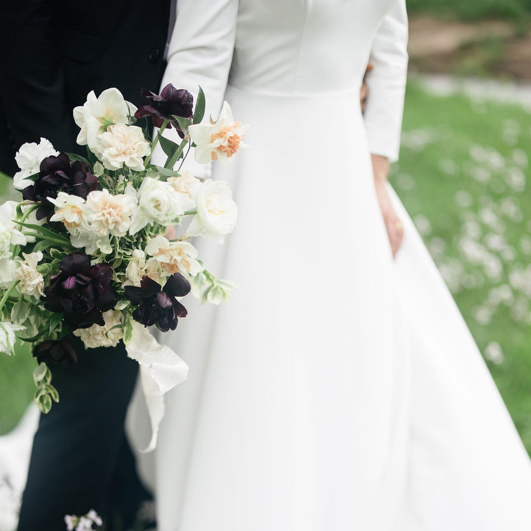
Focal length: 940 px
**For my lab report, what is the width of the dark purple tulip at <81, 291>? Measure in m. Answer in JSON.**
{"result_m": 0.10}

**Estimate the real-world distance between the green leaf at <199, 107> and the dark purple tulip at <81, 291>. Measure in m. Answer in JSON.**
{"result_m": 0.31}

